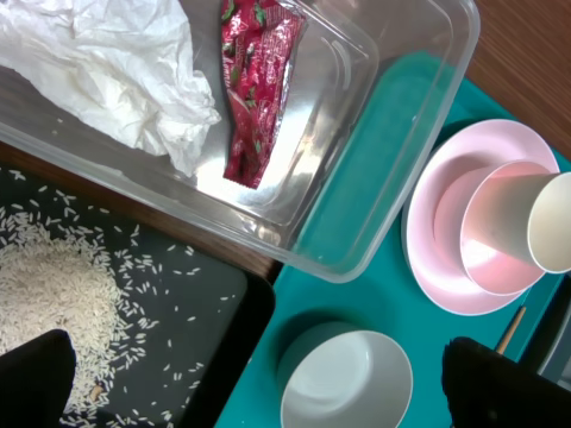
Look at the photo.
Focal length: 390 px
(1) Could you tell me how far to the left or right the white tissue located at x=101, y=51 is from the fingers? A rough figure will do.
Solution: left 10 cm
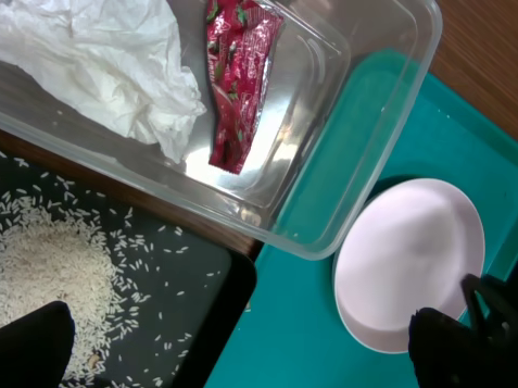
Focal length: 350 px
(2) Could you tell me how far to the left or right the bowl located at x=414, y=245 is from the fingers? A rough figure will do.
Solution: right 19 cm
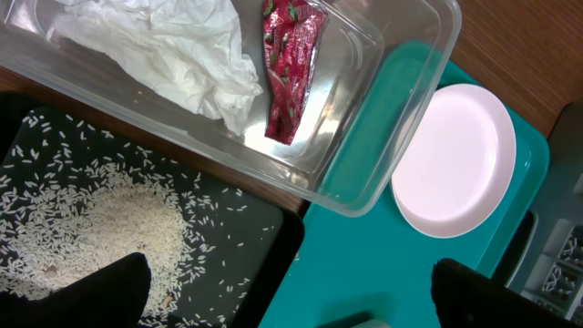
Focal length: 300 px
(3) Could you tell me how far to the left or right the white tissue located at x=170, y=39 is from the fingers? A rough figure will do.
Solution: left 10 cm
